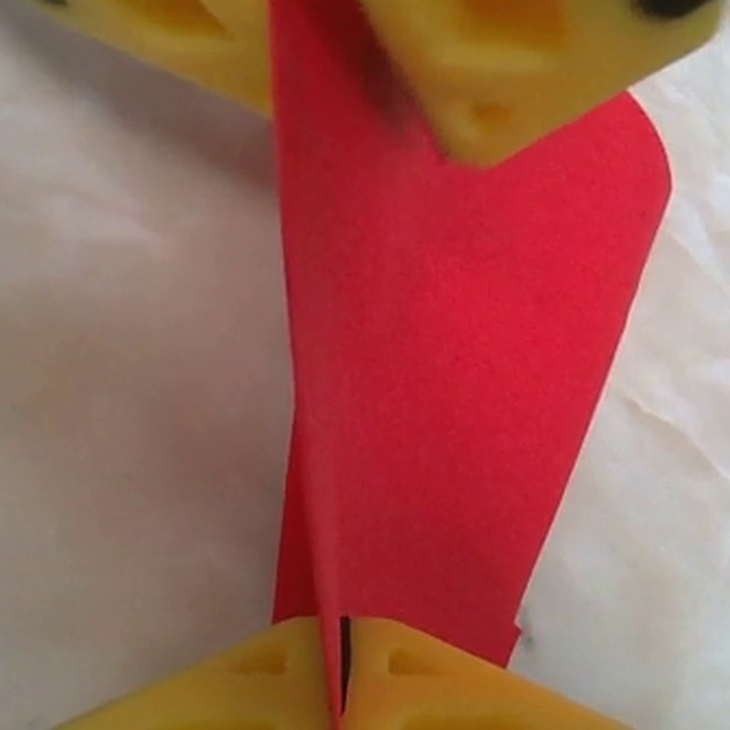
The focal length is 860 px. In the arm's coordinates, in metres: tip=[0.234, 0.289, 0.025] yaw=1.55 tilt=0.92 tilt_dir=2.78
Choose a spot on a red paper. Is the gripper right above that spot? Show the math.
Red paper: at (458, 299)
Where the gripper would land: (279, 671)
Gap right in the picture ~ 0.023 m
Gap up in the picture ~ 0.051 m
Picture right, in the arm's axes = (cos(yaw), sin(yaw)) = (cos(1.55), sin(1.55)) = (0.021, 1.000)
Picture up, in the arm's axes = (-sin(yaw), cos(yaw)) = (-1.000, 0.021)
Move = gap right * picture right + gap up * picture up = 0.023 * (0.021, 1.000) + 0.051 * (-1.000, 0.021) = (-0.051, 0.024) m
New position = tip + move = (0.234, 0.289) + (-0.051, 0.024) = (0.183, 0.313) m
Length of the move = sqrt((-0.051)**2 + 0.024**2) = 0.056 m
Lined up (within 0.02 m)? 0.056 >= 0.02, so no
